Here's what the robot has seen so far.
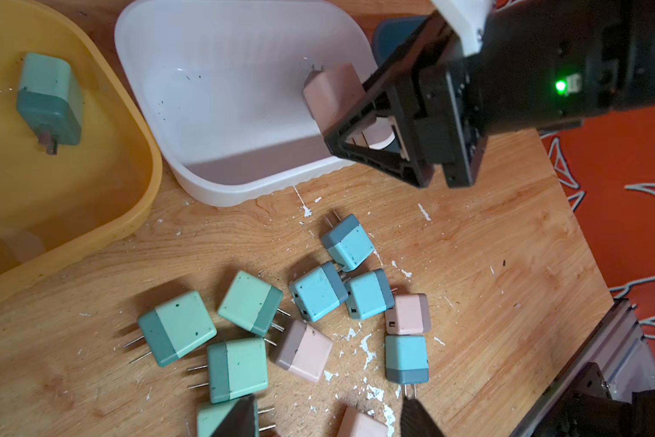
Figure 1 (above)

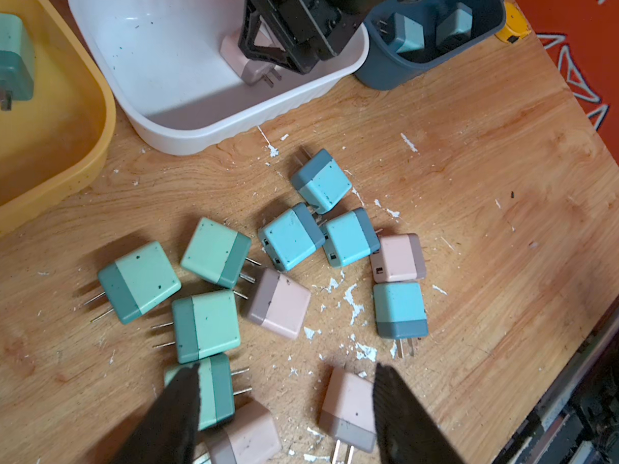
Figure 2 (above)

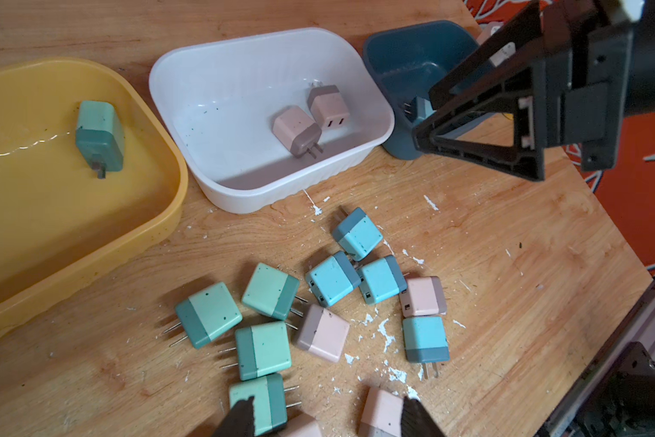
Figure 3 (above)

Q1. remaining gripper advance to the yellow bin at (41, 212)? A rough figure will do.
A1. 18 cm

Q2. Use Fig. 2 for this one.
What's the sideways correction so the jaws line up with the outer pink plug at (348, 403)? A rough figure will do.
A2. 5 cm right

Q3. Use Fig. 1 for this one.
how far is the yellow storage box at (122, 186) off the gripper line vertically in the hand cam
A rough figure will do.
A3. 2 cm up

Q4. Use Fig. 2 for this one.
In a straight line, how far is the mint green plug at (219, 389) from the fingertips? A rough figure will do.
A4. 17 cm

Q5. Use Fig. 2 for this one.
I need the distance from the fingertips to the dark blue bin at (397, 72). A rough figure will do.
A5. 34 cm

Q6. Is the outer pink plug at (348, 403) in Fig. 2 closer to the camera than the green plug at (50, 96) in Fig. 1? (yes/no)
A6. no

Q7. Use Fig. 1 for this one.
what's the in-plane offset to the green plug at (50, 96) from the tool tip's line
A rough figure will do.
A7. 19 cm left and 9 cm up

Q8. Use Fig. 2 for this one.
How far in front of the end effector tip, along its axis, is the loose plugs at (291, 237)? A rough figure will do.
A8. 18 cm

